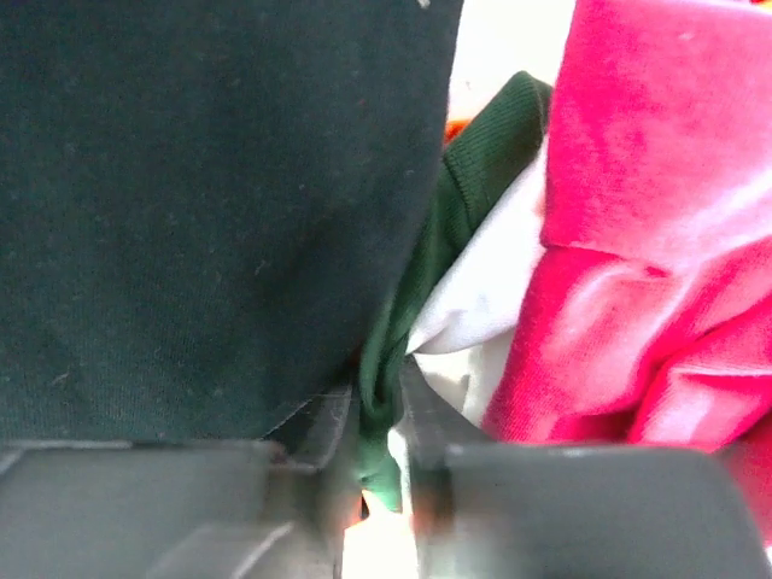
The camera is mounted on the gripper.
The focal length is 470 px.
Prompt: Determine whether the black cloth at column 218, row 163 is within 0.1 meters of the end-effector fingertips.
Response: Yes.

